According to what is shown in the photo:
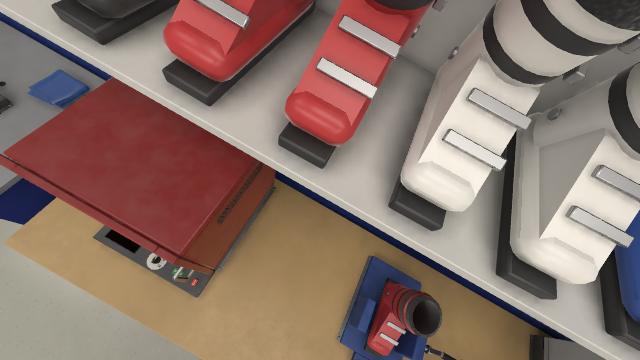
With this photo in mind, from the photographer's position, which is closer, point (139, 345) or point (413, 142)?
point (413, 142)

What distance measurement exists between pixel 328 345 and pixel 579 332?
844 mm

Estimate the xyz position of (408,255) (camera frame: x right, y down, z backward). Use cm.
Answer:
(43.5, 37.1, -118.5)

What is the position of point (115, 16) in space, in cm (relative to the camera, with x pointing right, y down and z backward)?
(-26.8, -21.5, -31.6)

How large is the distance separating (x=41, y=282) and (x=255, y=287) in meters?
1.608

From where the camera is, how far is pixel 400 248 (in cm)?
122.7

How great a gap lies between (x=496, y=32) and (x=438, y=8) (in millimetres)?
68

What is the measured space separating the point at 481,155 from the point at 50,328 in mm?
2342

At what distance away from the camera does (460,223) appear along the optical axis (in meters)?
0.343

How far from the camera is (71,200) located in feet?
1.724

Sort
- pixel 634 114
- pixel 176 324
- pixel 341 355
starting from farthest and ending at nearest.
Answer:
1. pixel 341 355
2. pixel 176 324
3. pixel 634 114

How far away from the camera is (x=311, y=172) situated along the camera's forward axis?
0.323 meters

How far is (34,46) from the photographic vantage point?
1.189 metres

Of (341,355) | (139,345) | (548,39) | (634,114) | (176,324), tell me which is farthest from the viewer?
(139,345)

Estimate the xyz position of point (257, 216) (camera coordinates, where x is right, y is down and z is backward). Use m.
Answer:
(-0.285, 0.166, -1.097)

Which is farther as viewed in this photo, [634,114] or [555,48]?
[634,114]

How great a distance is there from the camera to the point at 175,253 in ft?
1.750

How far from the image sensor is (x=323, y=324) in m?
0.981

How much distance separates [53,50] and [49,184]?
127.5 centimetres

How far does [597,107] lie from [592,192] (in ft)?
0.333

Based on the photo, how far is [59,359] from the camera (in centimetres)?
140.5

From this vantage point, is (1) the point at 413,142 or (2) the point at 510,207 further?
(2) the point at 510,207

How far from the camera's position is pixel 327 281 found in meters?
1.052
